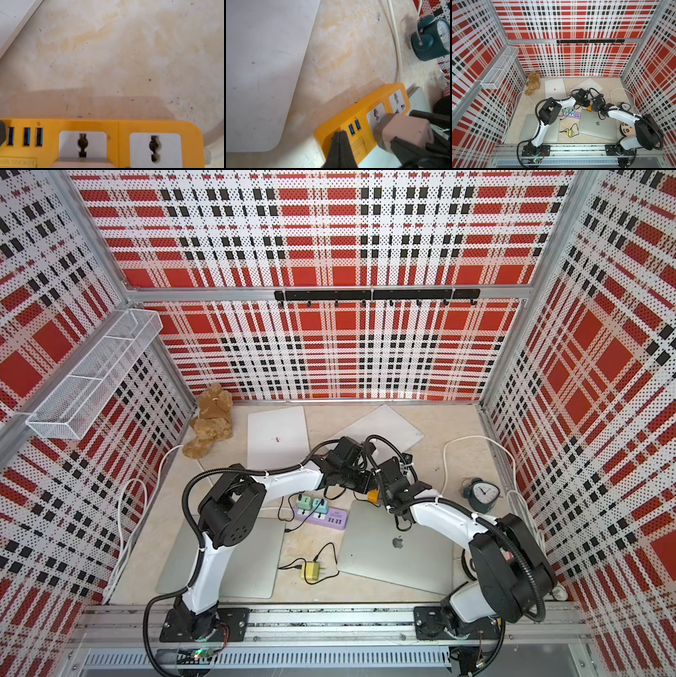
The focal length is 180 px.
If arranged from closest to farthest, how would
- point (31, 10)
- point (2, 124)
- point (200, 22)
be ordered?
point (2, 124)
point (31, 10)
point (200, 22)

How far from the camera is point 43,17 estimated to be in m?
0.167

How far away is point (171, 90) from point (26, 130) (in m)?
0.125

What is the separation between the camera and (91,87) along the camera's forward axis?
16.2 centimetres

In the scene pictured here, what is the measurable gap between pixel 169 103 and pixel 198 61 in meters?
0.043

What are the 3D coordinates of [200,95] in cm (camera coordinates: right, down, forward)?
(7.3, 0.9, 17.0)

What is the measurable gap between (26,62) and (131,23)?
10.4 centimetres

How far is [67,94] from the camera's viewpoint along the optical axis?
160 millimetres

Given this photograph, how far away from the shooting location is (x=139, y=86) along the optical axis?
166 millimetres

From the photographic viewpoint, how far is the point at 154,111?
165 mm

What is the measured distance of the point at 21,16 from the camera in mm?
150

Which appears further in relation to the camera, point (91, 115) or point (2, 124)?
point (91, 115)

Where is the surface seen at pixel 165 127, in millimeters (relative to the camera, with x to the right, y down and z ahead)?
(35, 28, 133)

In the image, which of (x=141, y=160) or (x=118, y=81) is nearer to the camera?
(x=141, y=160)

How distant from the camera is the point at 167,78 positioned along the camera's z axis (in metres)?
0.169

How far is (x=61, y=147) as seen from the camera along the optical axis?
125 millimetres

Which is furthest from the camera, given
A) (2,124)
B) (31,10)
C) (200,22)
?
(200,22)

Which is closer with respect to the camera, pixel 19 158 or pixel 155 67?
pixel 19 158

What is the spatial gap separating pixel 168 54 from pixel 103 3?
2.96 inches

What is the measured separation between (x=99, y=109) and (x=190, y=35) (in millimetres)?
102

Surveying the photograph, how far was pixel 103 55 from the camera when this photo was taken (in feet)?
0.548

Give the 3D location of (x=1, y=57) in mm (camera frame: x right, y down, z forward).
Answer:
(-107, -24, 158)

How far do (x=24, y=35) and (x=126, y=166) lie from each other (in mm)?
139
